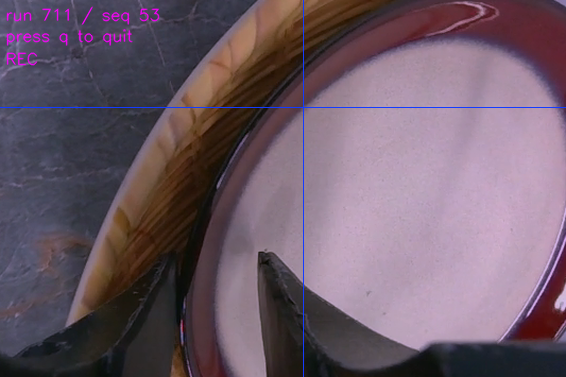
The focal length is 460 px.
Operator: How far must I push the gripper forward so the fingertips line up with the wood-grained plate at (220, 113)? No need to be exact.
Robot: It's 24 millimetres.
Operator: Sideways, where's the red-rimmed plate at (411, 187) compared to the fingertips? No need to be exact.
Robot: Best guess: 77 millimetres to the right.
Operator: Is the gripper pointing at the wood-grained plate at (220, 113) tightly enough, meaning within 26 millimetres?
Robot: No.
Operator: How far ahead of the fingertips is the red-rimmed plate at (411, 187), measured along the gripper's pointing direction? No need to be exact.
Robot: About 40 millimetres, forward only.
